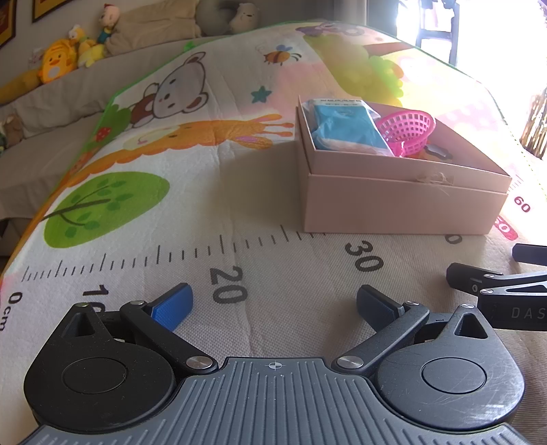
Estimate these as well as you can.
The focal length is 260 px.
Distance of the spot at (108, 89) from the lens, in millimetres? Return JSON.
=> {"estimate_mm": 907}
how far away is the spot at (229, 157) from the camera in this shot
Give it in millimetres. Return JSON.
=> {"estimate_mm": 307}
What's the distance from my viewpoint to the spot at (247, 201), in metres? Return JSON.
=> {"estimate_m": 0.234}
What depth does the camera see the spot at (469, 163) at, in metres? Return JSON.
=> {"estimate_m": 0.218}
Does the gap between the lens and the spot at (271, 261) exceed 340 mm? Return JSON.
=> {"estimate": false}
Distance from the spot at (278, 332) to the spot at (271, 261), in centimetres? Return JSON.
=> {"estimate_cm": 5.4}
